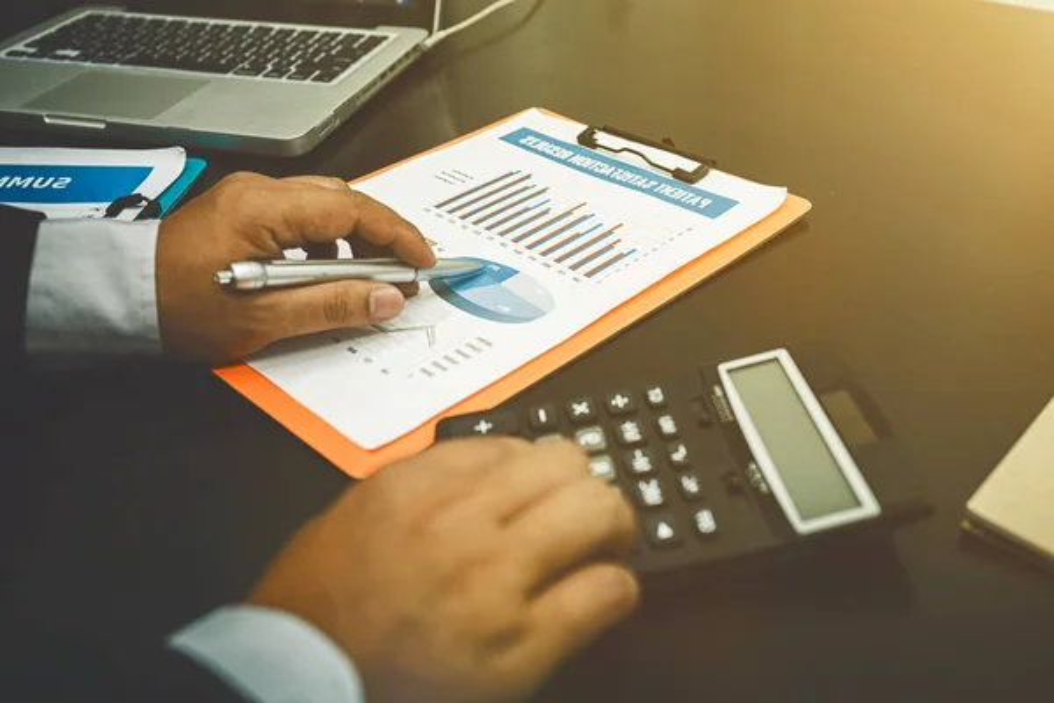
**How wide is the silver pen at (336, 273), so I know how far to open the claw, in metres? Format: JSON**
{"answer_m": 0.010}

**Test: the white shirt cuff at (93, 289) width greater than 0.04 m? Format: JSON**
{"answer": true}

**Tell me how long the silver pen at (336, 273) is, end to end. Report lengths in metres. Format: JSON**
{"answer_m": 0.125}

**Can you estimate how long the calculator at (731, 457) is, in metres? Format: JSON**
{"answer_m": 0.198}

